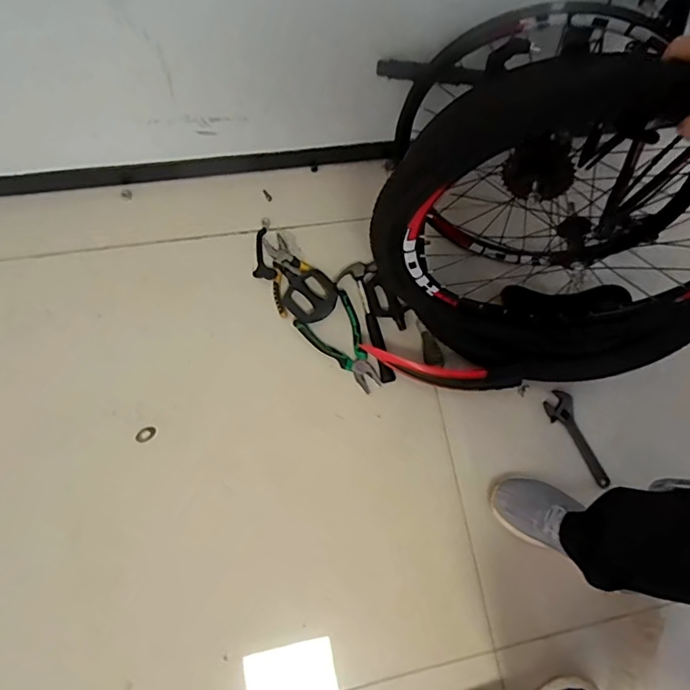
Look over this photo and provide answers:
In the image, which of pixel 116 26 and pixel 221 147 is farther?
pixel 221 147

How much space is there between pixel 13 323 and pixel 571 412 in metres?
1.014

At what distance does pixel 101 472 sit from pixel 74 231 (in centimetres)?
43.7

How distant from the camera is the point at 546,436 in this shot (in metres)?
0.985

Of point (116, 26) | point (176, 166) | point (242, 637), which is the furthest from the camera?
point (176, 166)

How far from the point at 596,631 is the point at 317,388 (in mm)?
626

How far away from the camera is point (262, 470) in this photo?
0.918 metres

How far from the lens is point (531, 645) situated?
871 millimetres

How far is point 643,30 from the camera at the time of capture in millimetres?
615

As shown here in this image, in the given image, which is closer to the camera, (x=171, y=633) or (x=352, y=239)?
(x=171, y=633)

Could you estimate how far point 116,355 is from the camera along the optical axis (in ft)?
2.938

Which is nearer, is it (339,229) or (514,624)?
(514,624)

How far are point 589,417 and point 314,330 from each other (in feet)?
1.729

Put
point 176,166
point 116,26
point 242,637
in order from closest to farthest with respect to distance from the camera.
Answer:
1. point 116,26
2. point 242,637
3. point 176,166

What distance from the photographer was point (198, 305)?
3.058 feet

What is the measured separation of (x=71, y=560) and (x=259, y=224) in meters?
0.651

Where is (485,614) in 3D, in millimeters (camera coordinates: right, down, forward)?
(239, 458, 885)

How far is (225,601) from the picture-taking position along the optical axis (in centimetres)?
86.4

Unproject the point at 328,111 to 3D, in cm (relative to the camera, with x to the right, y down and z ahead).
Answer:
(-3.0, -42.1, 93.9)

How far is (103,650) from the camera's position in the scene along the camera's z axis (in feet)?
2.699

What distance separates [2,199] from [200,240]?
38.1 centimetres

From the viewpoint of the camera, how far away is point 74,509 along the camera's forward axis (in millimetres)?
822

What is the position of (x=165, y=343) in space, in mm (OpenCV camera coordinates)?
(-316, -3, 914)
